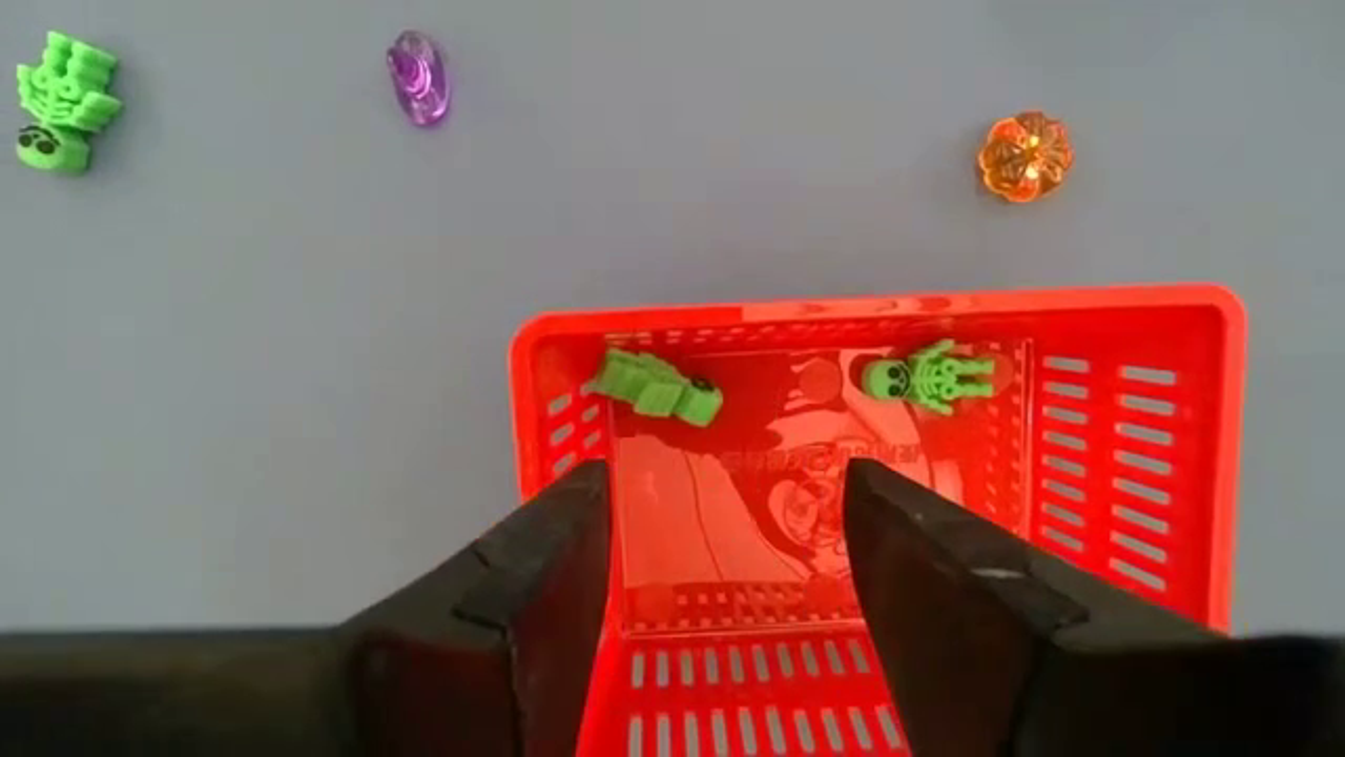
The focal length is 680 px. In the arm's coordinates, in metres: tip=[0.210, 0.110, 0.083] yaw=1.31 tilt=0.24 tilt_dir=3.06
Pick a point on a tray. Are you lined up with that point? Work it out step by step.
Tray: at (1137, 335)
Spot straight below the gripper: (722, 413)
Offset right in the picture ≈ 0.097 m
Offset up in the picture ≈ 0.023 m
Picture right, in the arm's axes = (cos(yaw), sin(yaw)) = (cos(1.31), sin(1.31)) = (0.258, 0.966)
Picture up, in the arm's axes = (-sin(yaw), cos(yaw)) = (-0.966, 0.258)
Move = offset right × picture right + offset up × picture up = 0.097 × (0.258, 0.966) + 0.023 × (-0.966, 0.258) = (0.003, 0.100) m
New position = tip + move = (0.210, 0.110) + (0.003, 0.100) = (0.213, 0.210) m
Length of the move = √(0.003² + 0.100²) = 0.100 m
Lined up (within 0.02 m)? 0.100 ≥ 0.02, so no
